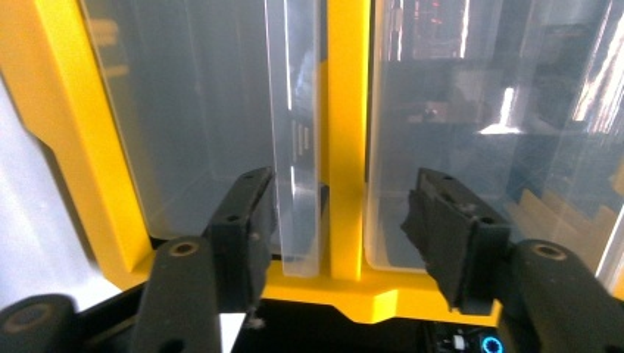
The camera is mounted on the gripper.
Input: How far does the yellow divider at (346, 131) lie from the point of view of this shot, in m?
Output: ~0.100 meters
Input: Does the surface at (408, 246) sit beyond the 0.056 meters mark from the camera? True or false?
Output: True
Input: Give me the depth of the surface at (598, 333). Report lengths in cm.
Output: ~4.7 centimeters
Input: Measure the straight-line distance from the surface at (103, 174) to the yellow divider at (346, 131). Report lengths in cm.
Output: ~9.3 centimeters
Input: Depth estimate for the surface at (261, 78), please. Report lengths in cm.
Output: ~10.5 centimeters
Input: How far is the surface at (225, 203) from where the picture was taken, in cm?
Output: ~7.8 centimeters
